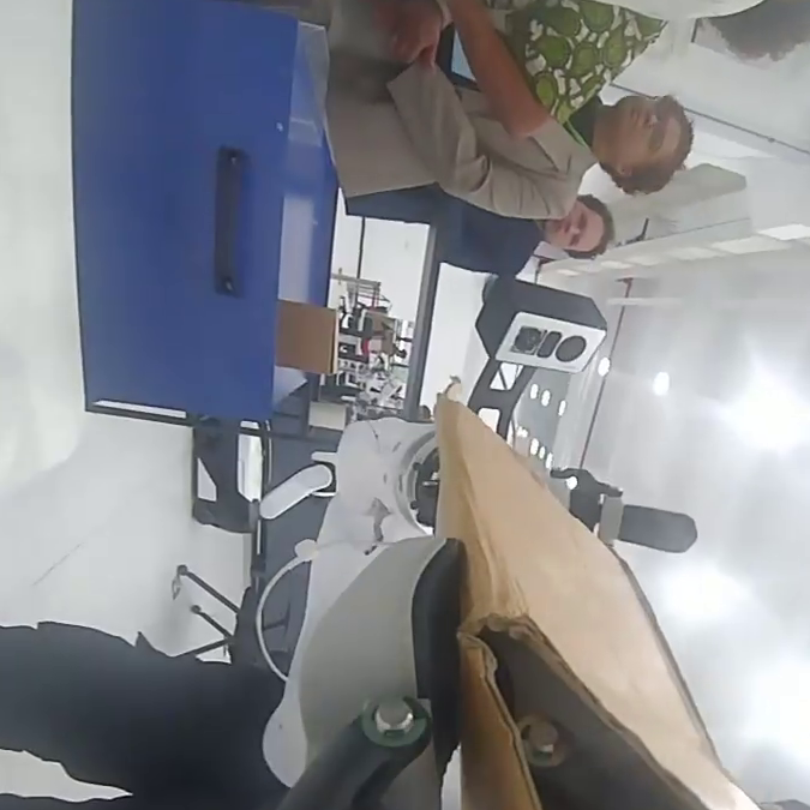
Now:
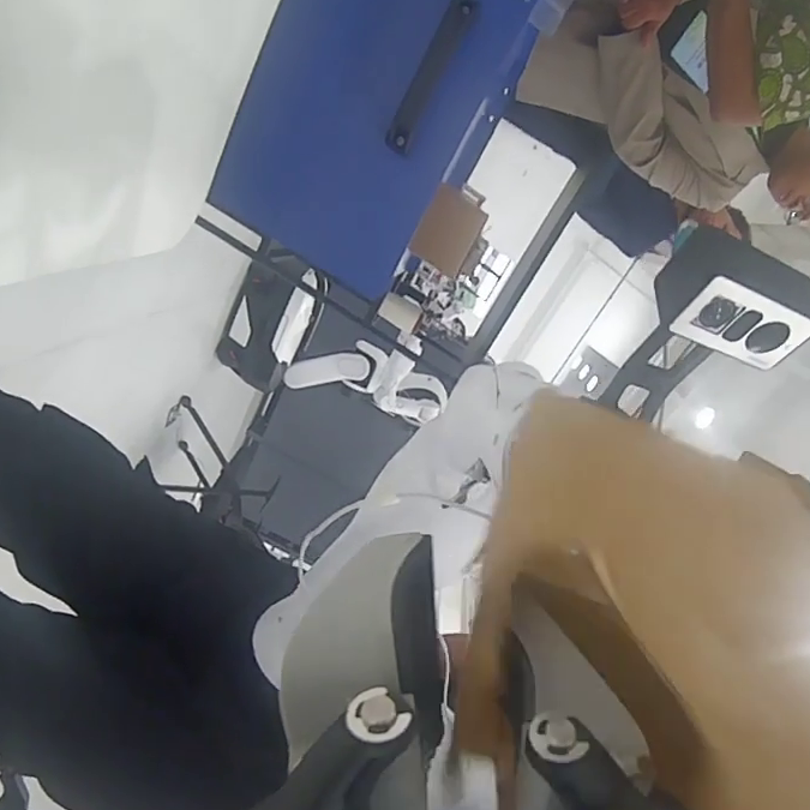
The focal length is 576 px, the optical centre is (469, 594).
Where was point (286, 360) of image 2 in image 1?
[256, 497]
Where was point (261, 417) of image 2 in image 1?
[257, 556]
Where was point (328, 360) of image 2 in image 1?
[292, 481]
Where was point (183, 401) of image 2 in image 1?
[180, 571]
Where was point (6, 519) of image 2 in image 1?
[39, 732]
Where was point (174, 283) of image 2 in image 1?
[132, 473]
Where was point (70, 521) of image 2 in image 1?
[91, 712]
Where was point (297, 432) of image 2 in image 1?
[291, 555]
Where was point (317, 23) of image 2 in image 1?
[120, 224]
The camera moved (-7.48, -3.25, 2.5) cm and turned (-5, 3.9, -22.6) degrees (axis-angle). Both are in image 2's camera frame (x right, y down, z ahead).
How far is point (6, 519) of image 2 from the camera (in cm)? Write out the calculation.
In image 1: (39, 732)
Lens distortion: too large to triangulate
Depth by eye ≈ 72.5 cm
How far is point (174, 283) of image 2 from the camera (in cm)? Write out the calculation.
In image 1: (132, 473)
Lens distortion: too large to triangulate
Depth by eye ≈ 212.2 cm
